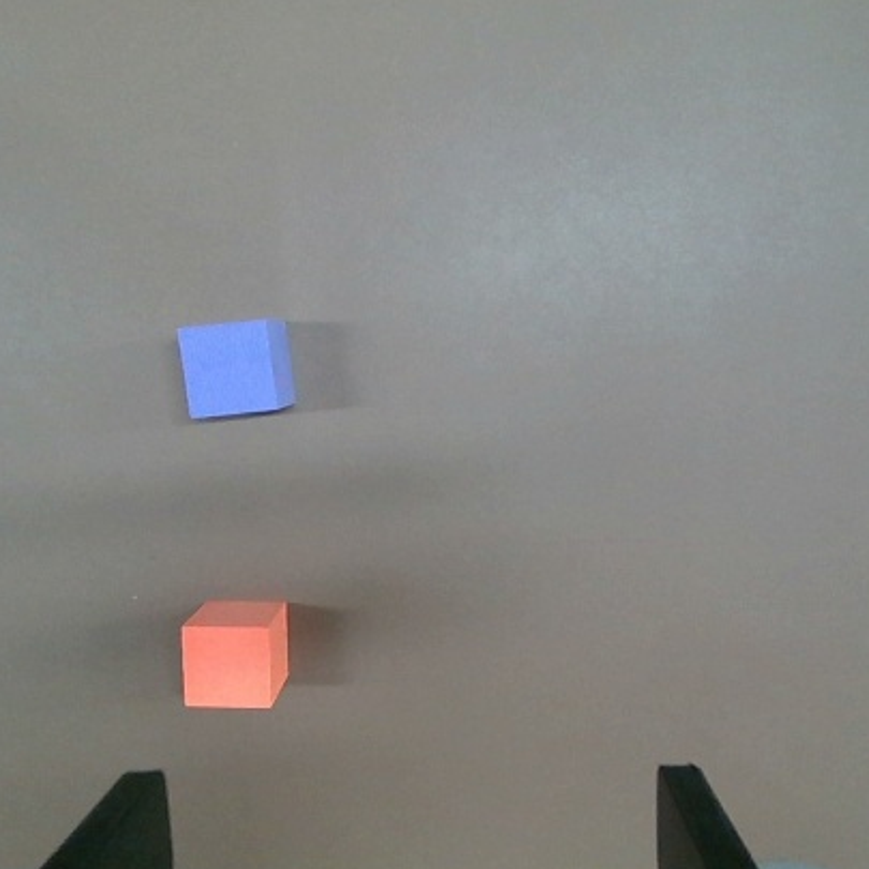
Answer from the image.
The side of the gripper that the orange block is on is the left.
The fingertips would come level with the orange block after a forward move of 0.408 m.
